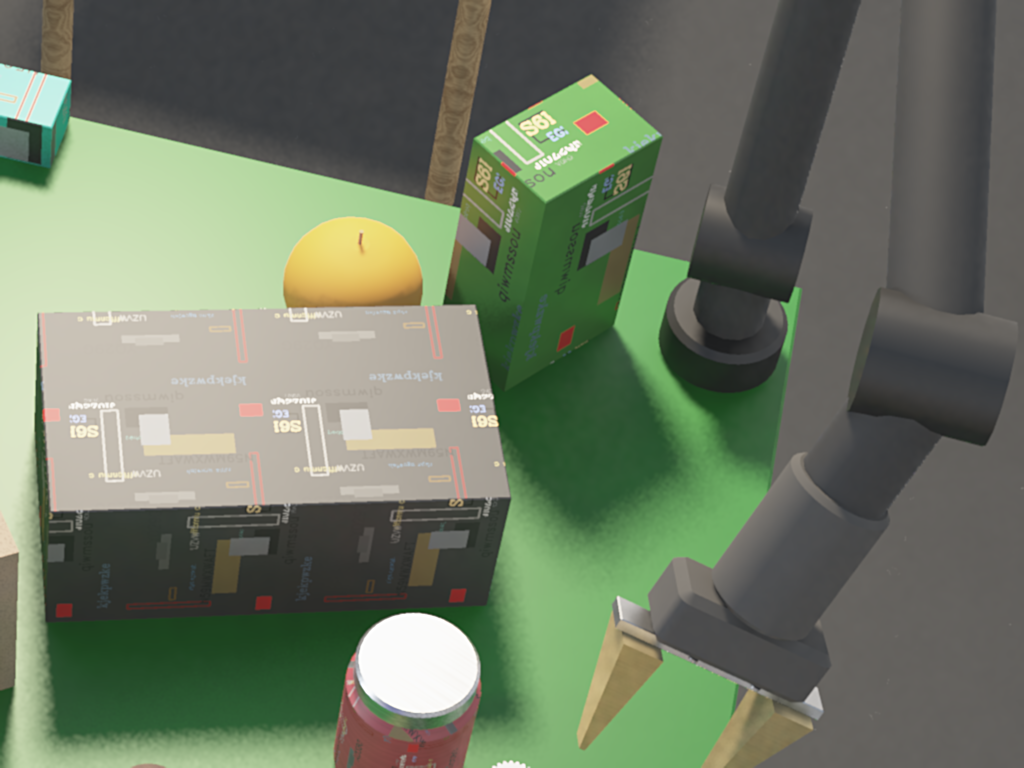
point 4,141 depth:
1.79 m
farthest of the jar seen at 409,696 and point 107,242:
Point 107,242
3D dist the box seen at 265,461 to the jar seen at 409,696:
0.16 m
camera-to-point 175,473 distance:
1.54 m
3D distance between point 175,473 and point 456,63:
1.14 m
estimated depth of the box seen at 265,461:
1.55 m
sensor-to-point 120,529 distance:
1.53 m
